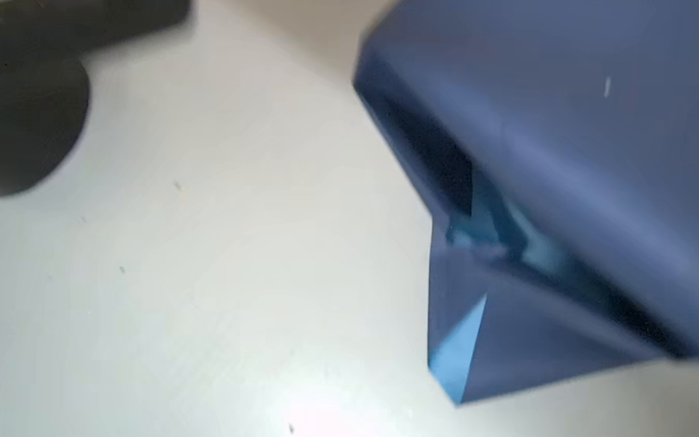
1. Who is nearer to the camera, the spot at (113,335) or the spot at (447,430)? Answer in a sentence.
In this photo, of the spot at (113,335) and the spot at (447,430), the one closer to the camera is the spot at (447,430).
2. Who is nearer to the camera, the spot at (689,237) or the spot at (398,226)? Answer in a sentence.
In this photo, of the spot at (689,237) and the spot at (398,226), the one closer to the camera is the spot at (689,237).
3. Who is nearer to the camera, the spot at (227,139) or the spot at (396,75)? Answer in a sentence.
In this photo, of the spot at (227,139) and the spot at (396,75), the one closer to the camera is the spot at (396,75).
4. How far would I have to move to get from the spot at (398,226) to the spot at (447,430) in a straight line? Round it. Answer in a sentence.
The vector from the spot at (398,226) to the spot at (447,430) has a length of 8 centimeters.
5. Can you estimate how far the spot at (396,75) is from the spot at (113,335)? Round it. Answer in a sentence.
The segment joining the spot at (113,335) and the spot at (396,75) has a length of 19 centimeters.
6. If you stretched a string from the spot at (285,320) straight to the spot at (689,237), how long would it be? Round it. Answer in a sentence.
The Euclidean distance from the spot at (285,320) to the spot at (689,237) measures 17 centimeters.
7. Depth of the spot at (285,320) from the viewer? Round it. Answer in a sentence.
From the lens, the spot at (285,320) is about 23 centimeters away.
